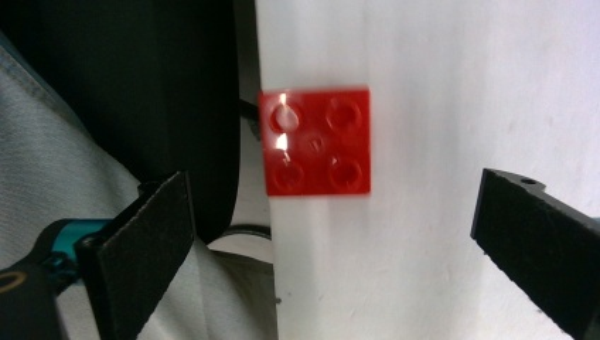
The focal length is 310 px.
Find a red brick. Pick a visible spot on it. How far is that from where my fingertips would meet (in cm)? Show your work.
Where the fingertips would meet: pixel (323, 187), depth ~ 11.2 cm
Red brick: pixel (316, 142), depth ~ 8.8 cm
Forward = object depth - fingertip depth = 8.8 - 11.2 = -2.4 cm
Right of the fingertips ~ -0.4 cm
Down from the fingertips ~ -1.4 cm
Distance = sqrt(forward**2 + right**2 + down**2) = sqrt((-2.4)**2 + (-0.4)**2 + (-1.4)**2) = 2.8 cm
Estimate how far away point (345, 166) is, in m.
0.09
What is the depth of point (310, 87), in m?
0.12
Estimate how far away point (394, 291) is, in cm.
13.9
